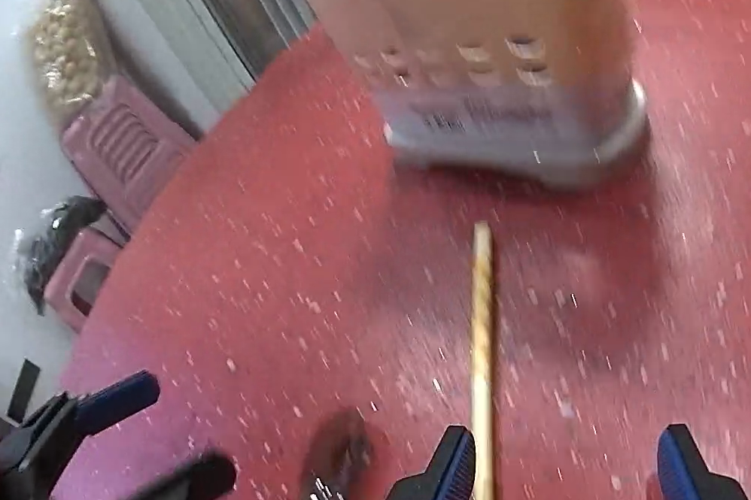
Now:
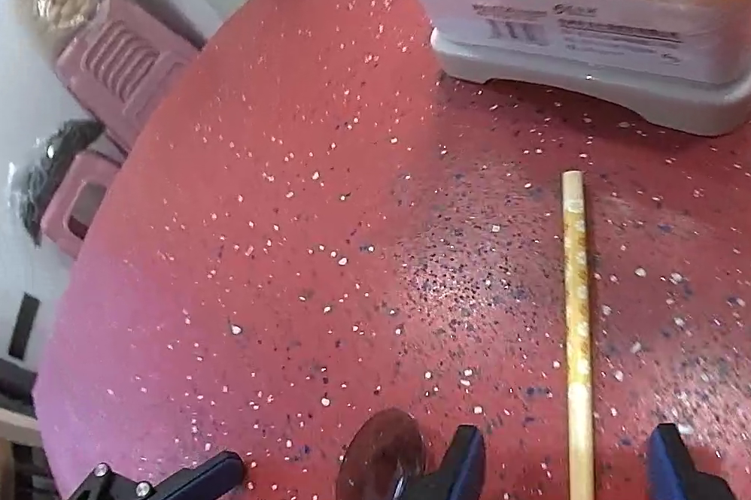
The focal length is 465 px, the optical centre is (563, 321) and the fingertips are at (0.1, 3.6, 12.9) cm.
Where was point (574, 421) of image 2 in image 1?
[477, 409]
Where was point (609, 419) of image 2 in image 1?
[508, 410]
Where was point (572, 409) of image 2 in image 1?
[475, 400]
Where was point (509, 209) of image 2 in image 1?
[442, 261]
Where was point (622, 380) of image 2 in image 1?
[518, 379]
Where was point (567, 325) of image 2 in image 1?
[474, 338]
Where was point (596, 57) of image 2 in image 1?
[499, 136]
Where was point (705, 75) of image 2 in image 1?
[577, 141]
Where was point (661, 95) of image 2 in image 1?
[551, 161]
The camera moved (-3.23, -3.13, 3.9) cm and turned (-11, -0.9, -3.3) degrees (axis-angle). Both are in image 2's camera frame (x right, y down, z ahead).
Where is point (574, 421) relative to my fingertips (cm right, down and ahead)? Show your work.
In image 1: (477, 409)
Lens distortion: small
With the camera's turn undone = (477, 409) rotated by (11, 0.9, 3.3) degrees = (484, 314)
Shift in y = 314 - 421 = -107 px
Pixels from centre = 314 - 321 = -7 px
Depth = (focal length * move down - pixels from centre * move ahead) / shift = (465 * (-3.13) - (-7) * 3.9) / (-107) = (-1455.45 - (-27.3)) / (-107) = -1428.15 / (-107) = 13.3 cm
Right of the camera = (x - centre x) * depth / focal length = (574 - 563) * 13.3 / 465 = 0.3 cm
Down from the camera = (y - centre y) * depth / focal length = (421 - 321) * 13.3 / 465 = 2.9 cm
From the fingertips = (right, down, depth) - fingertips = (0.3, 2.9, 13.3) - (0.1, 3.6, 12.9) = (0.2, -0.7, 0.4) cm
Would the fingertips close on that exact spot? maybe
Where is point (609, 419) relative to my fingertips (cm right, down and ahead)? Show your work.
In image 1: (508, 410)
Lens distortion: small
With the camera's turn undone = (508, 410) rotated by (11, 0.9, 3.3) degrees = (514, 317)
Shift in y = 317 - 419 = -102 px
Pixels from centre = 317 - 321 = -4 px
Depth = (focal length * move down - pixels from centre * move ahead) / shift = (465 * (-3.13) - (-4) * 3.9) / (-102) = (-1455.45 - (-15.6)) / (-102) = -1439.85 / (-102) = 14.1 cm
Right of the camera = (x - centre x) * depth / focal length = (609 - 563) * 14.1 / 465 = 1.4 cm
Down from the camera = (y - centre y) * depth / focal length = (419 - 321) * 14.1 / 465 = 3.0 cm
From the fingertips = (right, down, depth) - fingertips = (1.4, 3.0, 14.1) - (0.1, 3.6, 12.9) = (1.3, -0.6, 1.2) cm
Would the fingertips close on that exact spot? maybe
